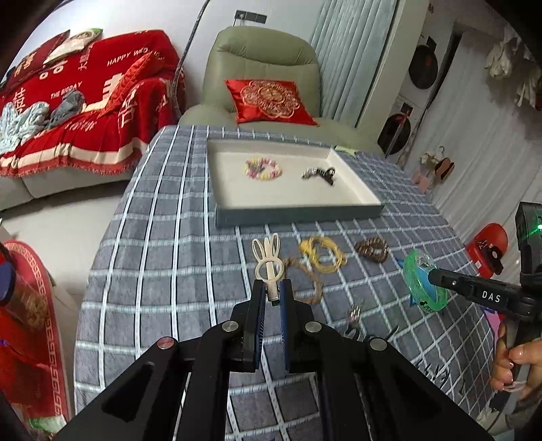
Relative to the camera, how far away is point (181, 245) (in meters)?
0.23

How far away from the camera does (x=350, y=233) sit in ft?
1.02

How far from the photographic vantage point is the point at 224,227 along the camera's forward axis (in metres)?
0.26

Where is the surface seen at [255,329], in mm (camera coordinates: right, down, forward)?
(-7, 37, 74)

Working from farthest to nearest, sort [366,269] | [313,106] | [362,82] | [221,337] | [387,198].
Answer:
[313,106], [362,82], [387,198], [366,269], [221,337]

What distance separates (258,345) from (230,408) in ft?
0.41

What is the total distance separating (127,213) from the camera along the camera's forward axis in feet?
0.76

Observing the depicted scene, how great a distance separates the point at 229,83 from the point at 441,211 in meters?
2.44

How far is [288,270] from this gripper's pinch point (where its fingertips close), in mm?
111

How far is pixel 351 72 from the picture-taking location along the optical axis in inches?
38.39

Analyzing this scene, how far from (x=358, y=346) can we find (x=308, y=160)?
1.435ft

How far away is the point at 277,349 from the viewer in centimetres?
17.4

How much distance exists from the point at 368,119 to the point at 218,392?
1.57 metres

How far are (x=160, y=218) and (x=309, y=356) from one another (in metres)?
0.25

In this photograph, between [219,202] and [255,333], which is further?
[219,202]

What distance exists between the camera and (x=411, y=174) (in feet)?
6.87

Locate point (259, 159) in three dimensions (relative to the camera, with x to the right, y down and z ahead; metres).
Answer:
(-0.027, -0.140, 0.386)

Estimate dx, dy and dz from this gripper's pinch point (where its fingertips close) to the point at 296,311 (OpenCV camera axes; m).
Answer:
(0.010, 0.000, -0.045)

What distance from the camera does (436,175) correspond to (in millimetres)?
1689

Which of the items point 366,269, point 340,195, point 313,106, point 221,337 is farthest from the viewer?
point 313,106

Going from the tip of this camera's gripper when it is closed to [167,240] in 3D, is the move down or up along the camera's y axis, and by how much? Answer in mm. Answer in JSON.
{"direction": "up", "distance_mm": 25}

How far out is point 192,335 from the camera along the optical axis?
0.541 feet

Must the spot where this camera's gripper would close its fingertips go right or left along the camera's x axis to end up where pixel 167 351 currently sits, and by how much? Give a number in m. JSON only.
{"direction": "left", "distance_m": 0.035}

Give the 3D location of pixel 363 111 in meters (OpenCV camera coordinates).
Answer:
(0.607, -0.811, 1.143)

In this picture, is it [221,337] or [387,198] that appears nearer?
[221,337]

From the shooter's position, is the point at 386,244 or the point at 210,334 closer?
the point at 210,334

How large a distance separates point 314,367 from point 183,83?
1.64 m
